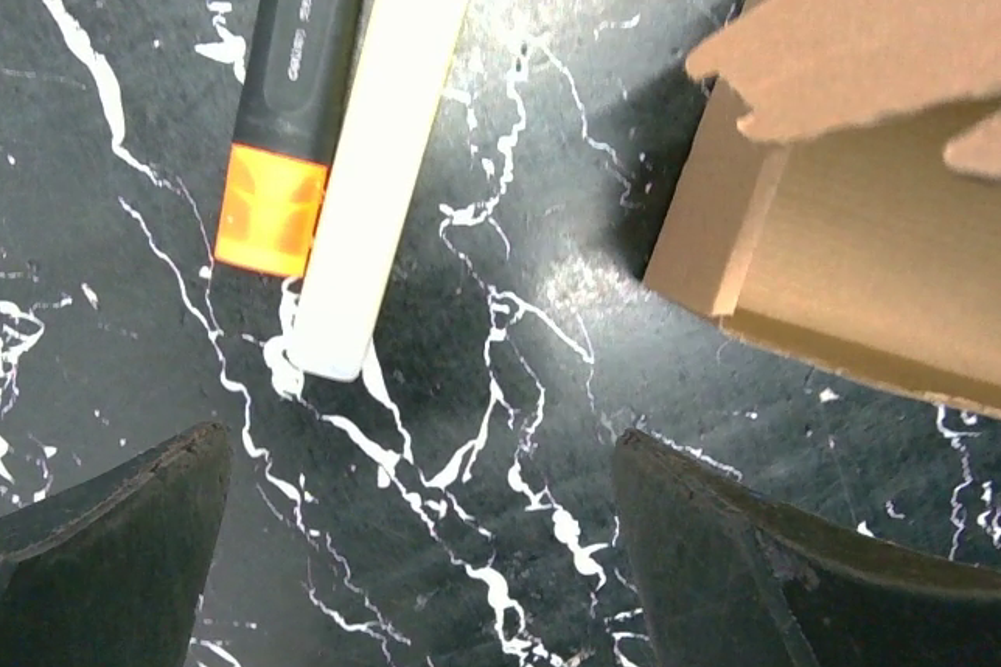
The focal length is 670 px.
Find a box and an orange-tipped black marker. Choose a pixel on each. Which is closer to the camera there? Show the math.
Box: pixel (878, 241), depth ≈ 20.6 cm
Orange-tipped black marker: pixel (302, 47), depth ≈ 17.6 cm
Depths: 17.6 < 20.6
Closer to the camera: orange-tipped black marker
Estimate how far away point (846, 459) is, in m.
0.23
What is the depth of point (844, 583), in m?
0.07
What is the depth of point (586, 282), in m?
0.21
